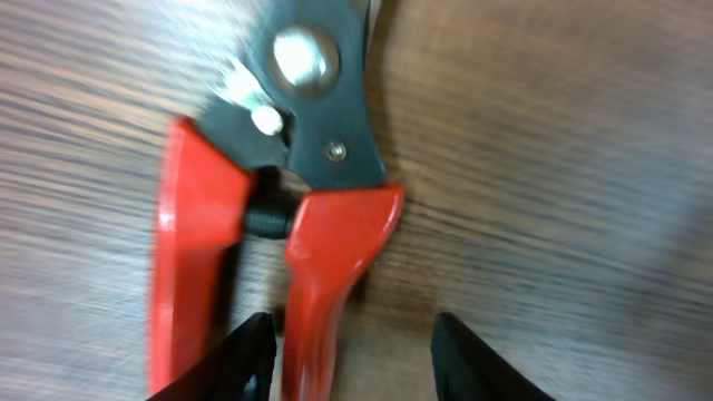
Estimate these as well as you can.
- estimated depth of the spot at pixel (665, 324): 9.9 cm
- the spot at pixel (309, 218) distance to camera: 7.8 cm
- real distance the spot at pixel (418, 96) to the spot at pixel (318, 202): 3.5 cm
